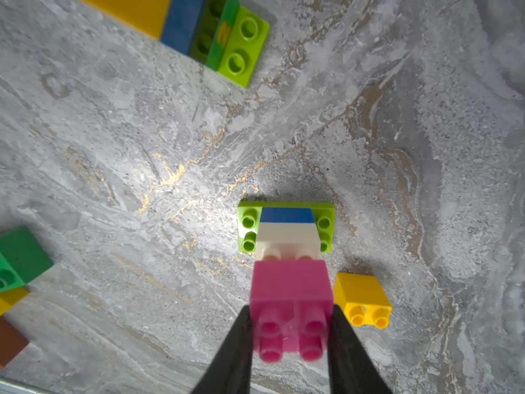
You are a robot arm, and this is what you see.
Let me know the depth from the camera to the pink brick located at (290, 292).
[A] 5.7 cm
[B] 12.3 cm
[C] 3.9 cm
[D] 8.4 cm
D
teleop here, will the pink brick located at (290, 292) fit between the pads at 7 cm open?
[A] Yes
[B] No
A
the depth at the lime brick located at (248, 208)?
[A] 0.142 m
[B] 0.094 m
A
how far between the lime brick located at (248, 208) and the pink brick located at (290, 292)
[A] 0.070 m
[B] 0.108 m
A
